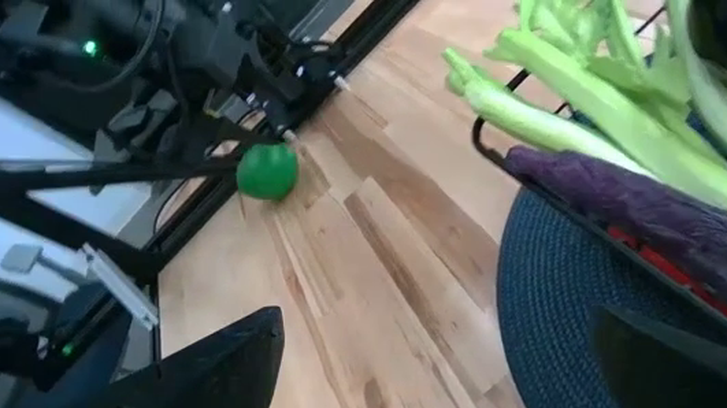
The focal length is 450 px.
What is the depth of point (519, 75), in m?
0.24
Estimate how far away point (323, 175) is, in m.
0.54
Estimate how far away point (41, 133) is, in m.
2.85
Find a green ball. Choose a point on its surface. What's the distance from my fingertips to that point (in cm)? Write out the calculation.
Where the fingertips would meet: at (446, 322), depth: about 10.9 cm
Green ball: at (267, 166), depth: about 54.2 cm
Ahead = object depth - fingertip depth = 54.2 - 10.9 = 43.3 cm
Right of the fingertips: about -17.6 cm
Down from the fingertips: about -11.7 cm
Distance = sqrt(ahead^2 + right^2 + down^2) = sqrt(43.3^2 + (-17.6)^2 + (-11.7)^2) = 48.2 cm
